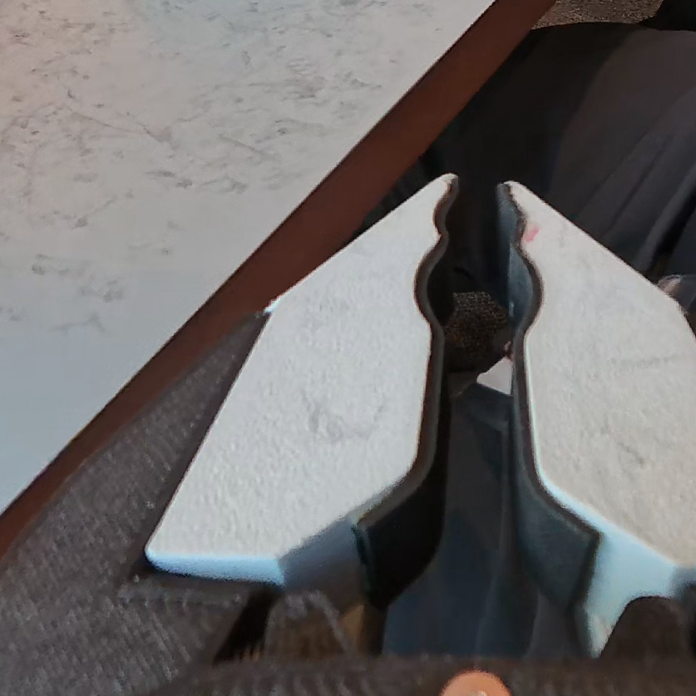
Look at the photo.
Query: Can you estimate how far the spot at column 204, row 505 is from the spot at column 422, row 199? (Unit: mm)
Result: Close to 66 millimetres.
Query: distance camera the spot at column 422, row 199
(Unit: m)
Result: Roughly 0.118 metres from the viewpoint.
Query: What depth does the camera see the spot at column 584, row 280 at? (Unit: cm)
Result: 9.6 centimetres from the camera.
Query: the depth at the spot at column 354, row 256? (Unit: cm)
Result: The camera is 10.7 centimetres from the spot at column 354, row 256.
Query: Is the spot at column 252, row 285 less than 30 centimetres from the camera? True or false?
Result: True.
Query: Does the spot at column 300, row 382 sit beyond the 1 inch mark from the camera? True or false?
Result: True.
